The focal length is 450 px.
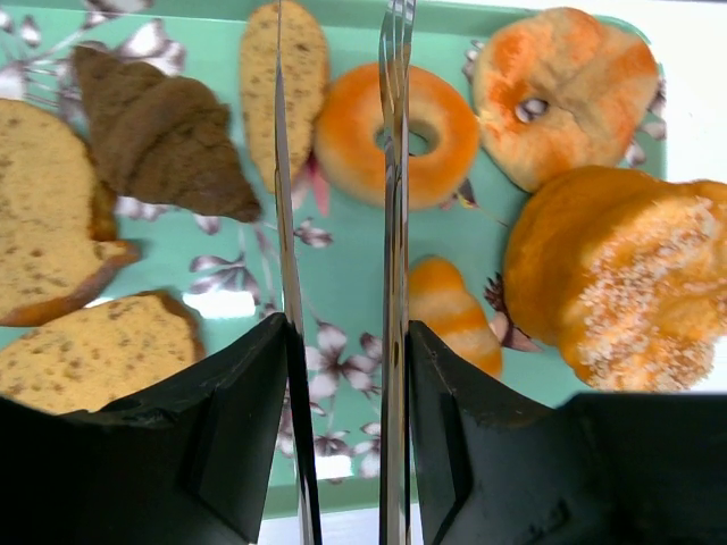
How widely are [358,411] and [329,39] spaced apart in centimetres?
23.2

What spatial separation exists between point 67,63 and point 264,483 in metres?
0.26

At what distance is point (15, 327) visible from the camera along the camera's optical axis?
0.24 metres

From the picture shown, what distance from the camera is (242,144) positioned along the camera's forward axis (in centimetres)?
26.1

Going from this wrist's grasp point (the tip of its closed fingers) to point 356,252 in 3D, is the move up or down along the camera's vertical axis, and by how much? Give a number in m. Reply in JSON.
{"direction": "up", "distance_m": 0.031}

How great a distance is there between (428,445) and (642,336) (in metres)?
0.16

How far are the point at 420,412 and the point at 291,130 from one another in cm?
18.0

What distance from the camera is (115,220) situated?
0.25 meters

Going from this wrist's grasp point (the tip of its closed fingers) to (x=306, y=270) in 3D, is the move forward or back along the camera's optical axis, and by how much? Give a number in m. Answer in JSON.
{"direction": "forward", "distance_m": 0.123}

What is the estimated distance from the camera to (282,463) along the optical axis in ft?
0.90

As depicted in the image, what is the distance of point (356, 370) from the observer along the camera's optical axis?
27.9 centimetres

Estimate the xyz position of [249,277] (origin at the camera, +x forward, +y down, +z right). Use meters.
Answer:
(0.266, 0.001, -0.068)

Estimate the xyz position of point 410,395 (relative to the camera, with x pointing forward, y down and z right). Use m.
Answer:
(0.124, 0.033, 0.013)

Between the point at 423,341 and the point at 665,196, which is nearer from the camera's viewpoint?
the point at 423,341

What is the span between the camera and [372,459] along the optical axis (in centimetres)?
28.3

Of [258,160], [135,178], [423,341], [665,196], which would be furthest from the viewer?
[258,160]

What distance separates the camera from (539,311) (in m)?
0.25

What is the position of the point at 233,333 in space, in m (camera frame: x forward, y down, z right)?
(0.266, 0.034, -0.077)

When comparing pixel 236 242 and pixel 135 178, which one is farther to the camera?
pixel 236 242

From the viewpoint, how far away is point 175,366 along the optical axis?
0.24m

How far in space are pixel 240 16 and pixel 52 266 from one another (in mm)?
176

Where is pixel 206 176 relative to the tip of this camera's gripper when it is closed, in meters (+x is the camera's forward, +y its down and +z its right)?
(0.080, -0.068, -0.075)

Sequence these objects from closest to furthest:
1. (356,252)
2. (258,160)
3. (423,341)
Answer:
(423,341) → (258,160) → (356,252)

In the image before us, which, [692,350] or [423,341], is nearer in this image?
[423,341]

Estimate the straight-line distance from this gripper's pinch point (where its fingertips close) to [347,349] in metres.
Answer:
0.13

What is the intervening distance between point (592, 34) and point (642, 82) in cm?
4.0

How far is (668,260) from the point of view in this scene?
199 mm
